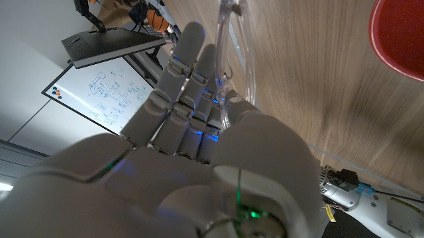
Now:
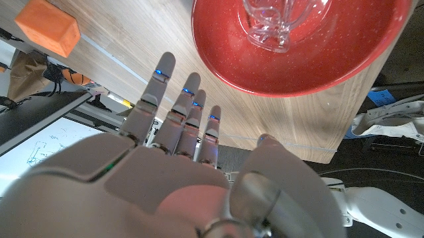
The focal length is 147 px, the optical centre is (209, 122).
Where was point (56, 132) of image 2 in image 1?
[115, 69]
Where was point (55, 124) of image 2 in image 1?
[117, 62]
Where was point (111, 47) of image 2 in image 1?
out of view
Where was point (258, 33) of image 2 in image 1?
out of view
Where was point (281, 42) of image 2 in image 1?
out of view
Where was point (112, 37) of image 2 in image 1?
out of view
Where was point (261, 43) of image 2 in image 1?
out of view
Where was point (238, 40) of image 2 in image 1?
out of view
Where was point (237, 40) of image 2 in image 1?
out of view
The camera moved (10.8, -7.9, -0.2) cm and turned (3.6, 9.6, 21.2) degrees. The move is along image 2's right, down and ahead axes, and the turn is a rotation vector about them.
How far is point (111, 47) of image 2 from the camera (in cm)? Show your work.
In image 1: out of view, so can't triangulate
Estimated depth ≈ 31.4 cm
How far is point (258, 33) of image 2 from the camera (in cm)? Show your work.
In image 1: out of view, so can't triangulate
Estimated depth ≈ 18.7 cm
